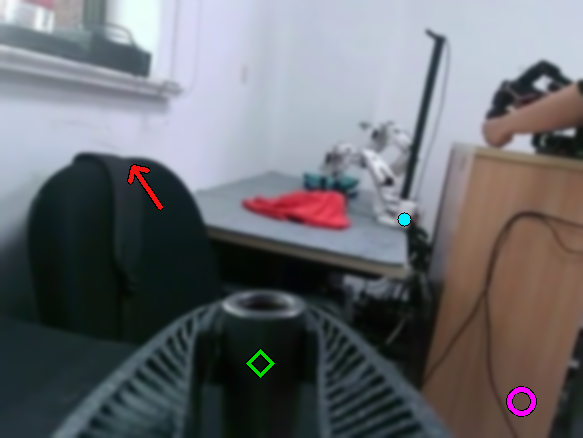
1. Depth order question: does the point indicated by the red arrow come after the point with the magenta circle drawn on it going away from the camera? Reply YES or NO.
NO
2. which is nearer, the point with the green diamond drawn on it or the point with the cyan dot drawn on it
the point with the green diamond drawn on it
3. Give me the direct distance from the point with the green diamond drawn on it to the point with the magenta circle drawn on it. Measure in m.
about 1.08 metres
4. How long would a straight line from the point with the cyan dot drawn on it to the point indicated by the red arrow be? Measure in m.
about 0.86 metres
